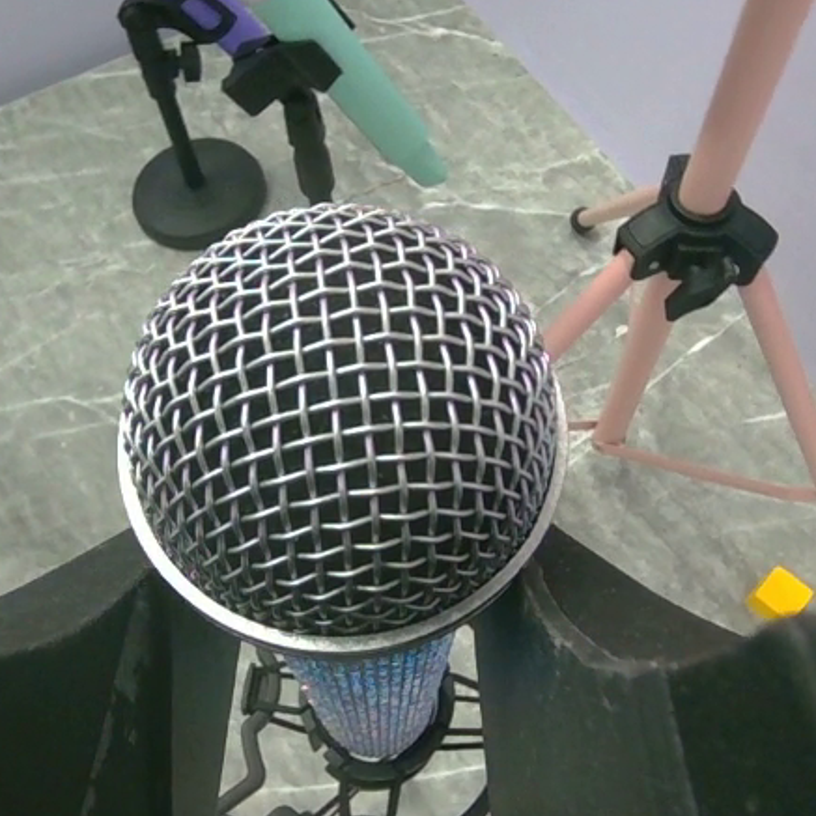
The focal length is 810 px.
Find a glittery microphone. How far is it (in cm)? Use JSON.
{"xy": [344, 430], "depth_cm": 8.0}
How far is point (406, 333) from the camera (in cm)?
8.2
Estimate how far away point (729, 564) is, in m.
0.524
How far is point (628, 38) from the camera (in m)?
0.613
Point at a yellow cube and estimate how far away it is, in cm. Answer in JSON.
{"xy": [785, 594], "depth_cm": 48.8}
